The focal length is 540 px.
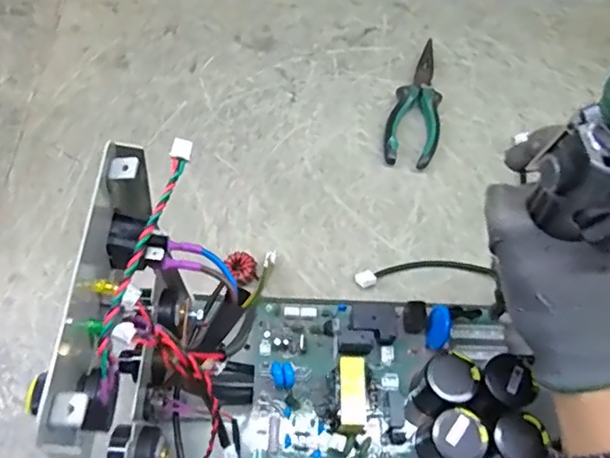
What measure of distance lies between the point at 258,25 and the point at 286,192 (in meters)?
0.220

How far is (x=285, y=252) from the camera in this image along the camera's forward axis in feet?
1.590

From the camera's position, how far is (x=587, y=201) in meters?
0.255

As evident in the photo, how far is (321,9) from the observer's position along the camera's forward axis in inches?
24.85

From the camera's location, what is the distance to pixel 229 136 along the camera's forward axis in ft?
1.790

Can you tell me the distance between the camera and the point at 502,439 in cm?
34.8

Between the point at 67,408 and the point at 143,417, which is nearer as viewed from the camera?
the point at 67,408

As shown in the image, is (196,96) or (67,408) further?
(196,96)

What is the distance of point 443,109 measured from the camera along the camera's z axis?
1.853 feet

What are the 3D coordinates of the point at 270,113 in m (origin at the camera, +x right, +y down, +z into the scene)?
(-0.038, -0.118, 0.559)

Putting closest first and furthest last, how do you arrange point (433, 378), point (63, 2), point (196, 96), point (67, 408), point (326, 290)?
point (67, 408) < point (433, 378) < point (326, 290) < point (196, 96) < point (63, 2)

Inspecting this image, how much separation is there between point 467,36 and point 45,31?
0.473 metres

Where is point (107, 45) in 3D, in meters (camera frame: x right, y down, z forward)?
(-0.223, -0.204, 0.593)

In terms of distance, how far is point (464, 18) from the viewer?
627mm

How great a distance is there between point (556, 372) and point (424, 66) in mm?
375

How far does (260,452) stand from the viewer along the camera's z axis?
375 mm

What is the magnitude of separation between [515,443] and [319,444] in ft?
0.416

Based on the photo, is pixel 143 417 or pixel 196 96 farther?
pixel 196 96

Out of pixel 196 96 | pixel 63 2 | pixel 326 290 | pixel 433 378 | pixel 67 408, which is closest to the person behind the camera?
pixel 67 408

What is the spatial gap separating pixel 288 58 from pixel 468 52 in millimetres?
197

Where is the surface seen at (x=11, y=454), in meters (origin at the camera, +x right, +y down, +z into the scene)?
(-0.226, 0.173, 0.396)

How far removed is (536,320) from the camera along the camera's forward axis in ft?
0.956

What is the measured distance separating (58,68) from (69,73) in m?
0.015
